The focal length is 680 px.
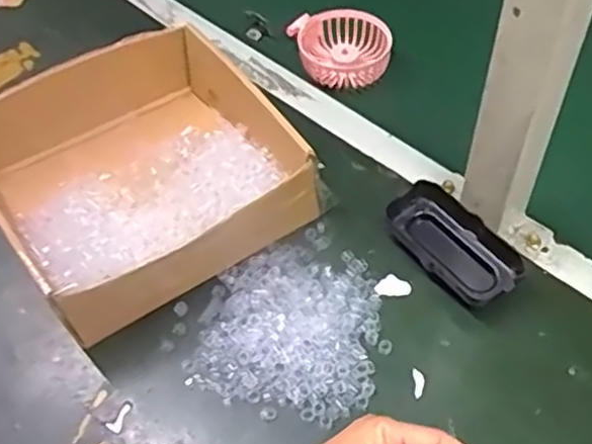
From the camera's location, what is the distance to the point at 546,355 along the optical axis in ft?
1.480

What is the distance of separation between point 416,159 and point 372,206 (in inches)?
2.89

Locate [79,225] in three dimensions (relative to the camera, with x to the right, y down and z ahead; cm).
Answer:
(-15.5, 0.3, 51.3)

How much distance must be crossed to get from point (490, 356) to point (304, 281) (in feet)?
0.464

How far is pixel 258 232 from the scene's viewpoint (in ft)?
1.629

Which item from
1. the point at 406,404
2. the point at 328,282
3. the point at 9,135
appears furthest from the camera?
the point at 9,135

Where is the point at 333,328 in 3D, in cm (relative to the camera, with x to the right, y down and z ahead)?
(2.6, 7.2, 45.8)

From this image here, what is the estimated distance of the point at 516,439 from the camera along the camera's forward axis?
418 mm

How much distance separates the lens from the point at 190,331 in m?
0.484

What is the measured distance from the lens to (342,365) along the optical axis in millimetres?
449

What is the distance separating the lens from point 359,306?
1.562 feet

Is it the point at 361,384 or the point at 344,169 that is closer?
the point at 361,384

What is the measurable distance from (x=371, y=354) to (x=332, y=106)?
261 millimetres

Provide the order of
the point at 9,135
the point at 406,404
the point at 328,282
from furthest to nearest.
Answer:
the point at 9,135 > the point at 328,282 > the point at 406,404

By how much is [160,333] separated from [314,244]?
129 mm

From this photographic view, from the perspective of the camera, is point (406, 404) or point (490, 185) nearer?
point (406, 404)

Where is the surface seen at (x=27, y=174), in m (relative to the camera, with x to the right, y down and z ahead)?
(-0.218, -0.037, 0.591)

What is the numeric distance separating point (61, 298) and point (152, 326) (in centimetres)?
7.4

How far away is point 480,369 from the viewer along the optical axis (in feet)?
1.478

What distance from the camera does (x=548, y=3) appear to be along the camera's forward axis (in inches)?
14.93

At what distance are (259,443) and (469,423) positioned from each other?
0.137 meters

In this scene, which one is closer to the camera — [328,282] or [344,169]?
[328,282]

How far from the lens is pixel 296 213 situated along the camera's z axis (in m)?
0.513
